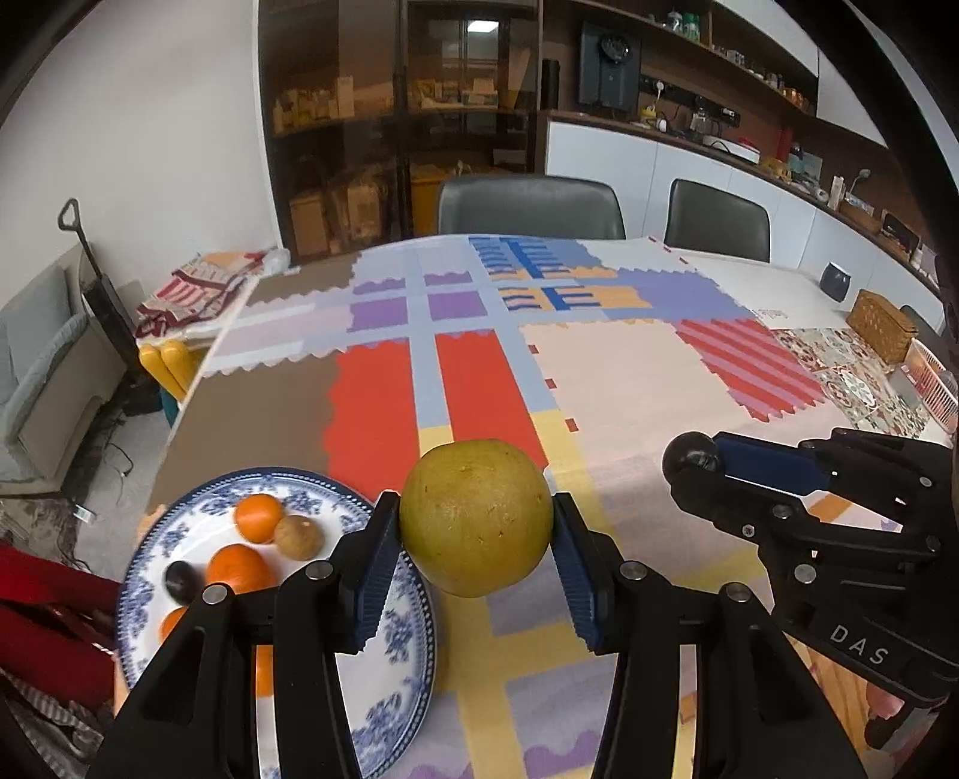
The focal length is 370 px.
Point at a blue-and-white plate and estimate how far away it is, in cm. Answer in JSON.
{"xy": [388, 682], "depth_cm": 13.8}
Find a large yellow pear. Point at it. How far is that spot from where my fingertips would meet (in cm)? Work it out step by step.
Where the fingertips would meet: pixel (474, 503), depth ≈ 13.1 cm
Large yellow pear: pixel (474, 504), depth ≈ 9.6 cm
Ahead = object depth − fingertip depth = 9.6 − 13.1 = -3.5 cm
Right of the fingertips ≈ 0.0 cm
Down from the fingertips ≈ -0.9 cm
Total distance = √(ahead² + right² + down²) = √((-3.5)² + 0.0² + (-0.9)²) = 3.6 cm
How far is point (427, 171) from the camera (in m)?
1.027
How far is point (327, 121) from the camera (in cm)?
79.2
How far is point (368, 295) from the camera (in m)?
0.421
